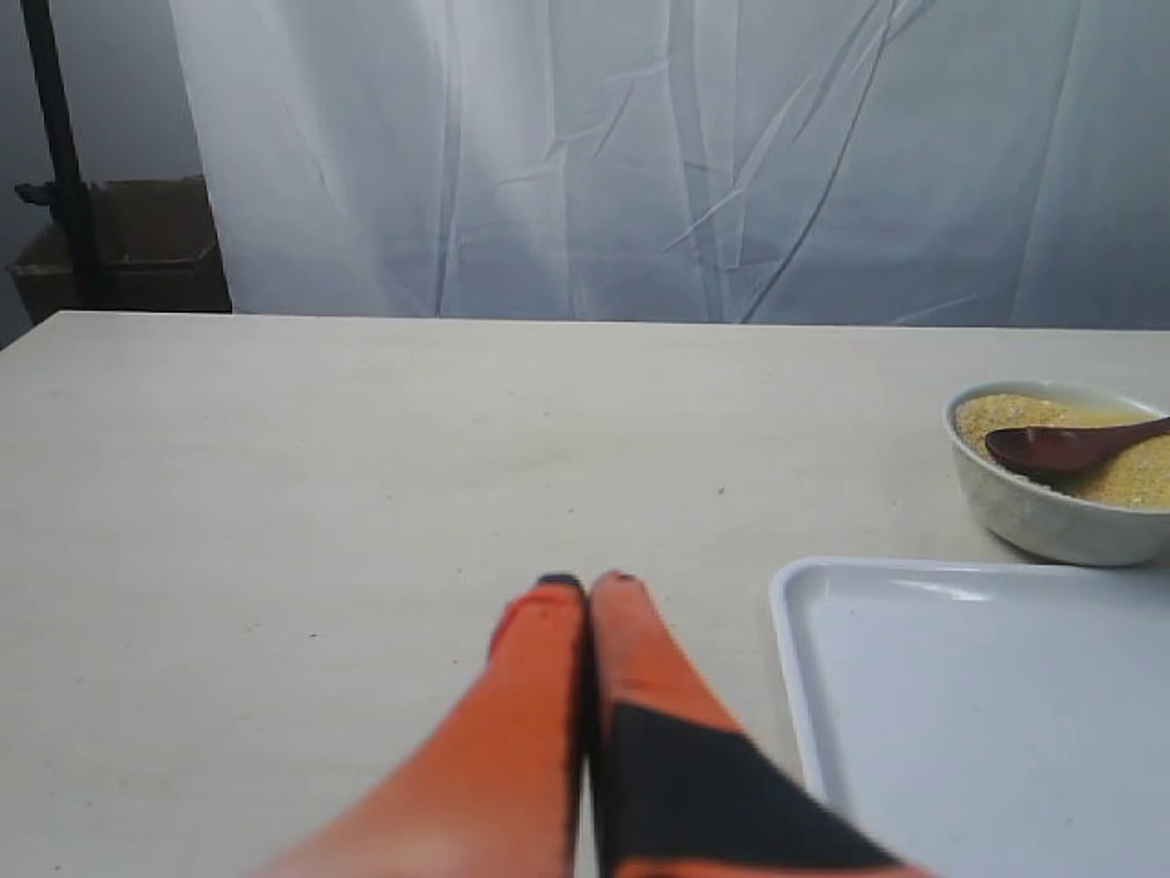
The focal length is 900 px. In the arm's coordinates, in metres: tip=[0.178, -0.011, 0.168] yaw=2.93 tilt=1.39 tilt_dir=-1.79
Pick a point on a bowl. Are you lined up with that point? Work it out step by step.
Bowl: at (1052, 520)
Spot straight below the gripper: below the picture
Gap right in the picture ~ 0.224 m
Gap up in the picture ~ 0.250 m
Picture right, in the arm's axes = (cos(yaw), sin(yaw)) = (cos(2.93), sin(2.93)) = (-0.978, 0.210)
Picture up, in the arm's axes = (-sin(yaw), cos(yaw)) = (-0.210, -0.978)
Move = gap right * picture right + gap up * picture up = 0.224 * (-0.978, 0.210) + 0.250 * (-0.210, -0.978) = (-0.272, -0.197) m
New position = tip + move = (0.178, -0.011) + (-0.272, -0.197) = (-0.094, -0.208) m
Distance to move = sqrt((-0.272)**2 + (-0.197)**2) = 0.336 m
Lined up (within 0.02 m)? 0.336 >= 0.02, so no
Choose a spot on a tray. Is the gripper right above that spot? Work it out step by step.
Tray: at (988, 716)
Spot straight below the gripper: below the picture
Gap right in the picture ~ 0.168 m
Gap up in the picture ~ 0.162 m
Picture right, in the arm's axes = (cos(yaw), sin(yaw)) = (cos(2.93), sin(2.93)) = (-0.978, 0.210)
Picture up, in the arm's axes = (-sin(yaw), cos(yaw)) = (-0.210, -0.978)
Move = gap right * picture right + gap up * picture up = 0.168 * (-0.978, 0.210) + 0.162 * (-0.210, -0.978) = (-0.198, -0.123) m
New position = tip + move = (0.178, -0.011) + (-0.198, -0.123) = (-0.020, -0.134) m
Distance to move = sqrt((-0.198)**2 + (-0.123)**2) = 0.233 m
Lined up (within 0.02 m)? 0.233 >= 0.02, so no
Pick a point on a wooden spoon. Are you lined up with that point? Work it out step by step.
Wooden spoon: at (1070, 447)
Spot straight below the gripper: below the picture
Gap right in the picture ~ 0.261 m
Gap up in the picture ~ 0.311 m
Picture right, in the arm's axes = (cos(yaw), sin(yaw)) = (cos(2.93), sin(2.93)) = (-0.978, 0.210)
Picture up, in the arm's axes = (-sin(yaw), cos(yaw)) = (-0.210, -0.978)
Move = gap right * picture right + gap up * picture up = 0.261 * (-0.978, 0.210) + 0.311 * (-0.210, -0.978) = (-0.321, -0.249) m
New position = tip + move = (0.178, -0.011) + (-0.321, -0.249) = (-0.143, -0.260) m
Distance to move = sqrt((-0.321)**2 + (-0.249)**2) = 0.406 m
Lined up (within 0.02 m)? 0.406 >= 0.02, so no
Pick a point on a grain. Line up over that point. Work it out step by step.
Grain: at (995, 416)
Spot straight below the gripper: below the picture
Gap right in the picture ~ 0.232 m
Gap up in the picture ~ 0.339 m
Picture right, in the arm's axes = (cos(yaw), sin(yaw)) = (cos(2.93), sin(2.93)) = (-0.978, 0.210)
Picture up, in the arm's axes = (-sin(yaw), cos(yaw)) = (-0.210, -0.978)
Move = gap right * picture right + gap up * picture up = 0.232 * (-0.978, 0.210) + 0.339 * (-0.210, -0.978) = (-0.298, -0.283) m
New position = tip + move = (0.178, -0.011) + (-0.298, -0.283) = (-0.120, -0.294) m
Distance to move = sqrt((-0.298)**2 + (-0.283)**2) = 0.411 m
Lined up before the move (within 0.02 m)? 0.411 >= 0.02, so no
